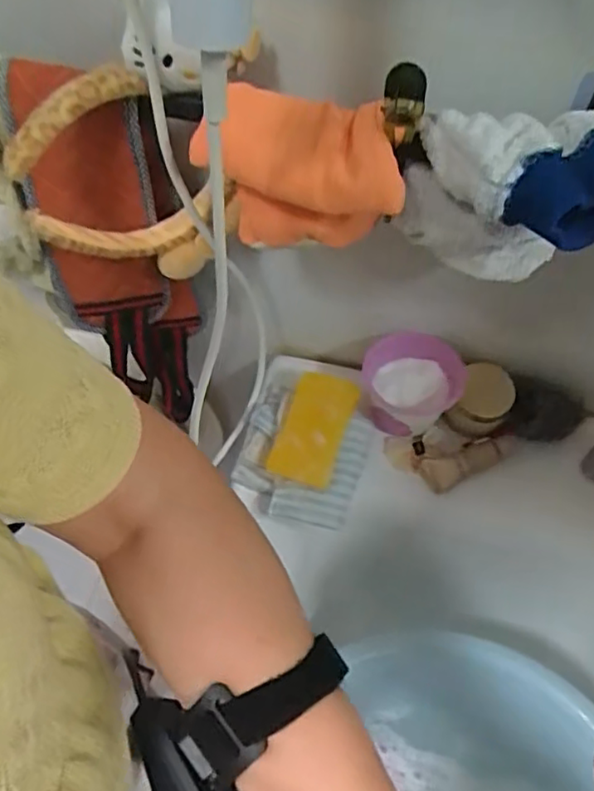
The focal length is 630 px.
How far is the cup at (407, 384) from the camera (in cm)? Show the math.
Opposite edges: (413, 332), (413, 437)
True size ~ 9.9 cm
Size in pixels = 437 - 332 = 105 px
Distance = focal length * true size / size in pixels = 630 * 9.9 / 105 = 59.4 cm
